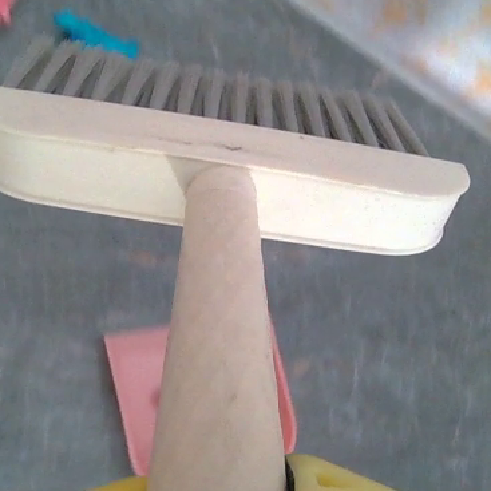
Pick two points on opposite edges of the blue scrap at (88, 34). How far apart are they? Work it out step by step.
Actual size ≈ 6.9 cm
Opposite edges: (54, 18), (136, 56)
Apparent size = √((136 − 54)² + (56 − 18)²) = 90 px
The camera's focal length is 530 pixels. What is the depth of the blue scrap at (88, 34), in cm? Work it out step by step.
Depth = focal length × actual size ÷ apparent size = 530 × 6.9 ÷ 90 = 40.6 cm
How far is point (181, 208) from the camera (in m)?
0.155
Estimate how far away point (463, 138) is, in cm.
59.7
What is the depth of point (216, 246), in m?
0.118
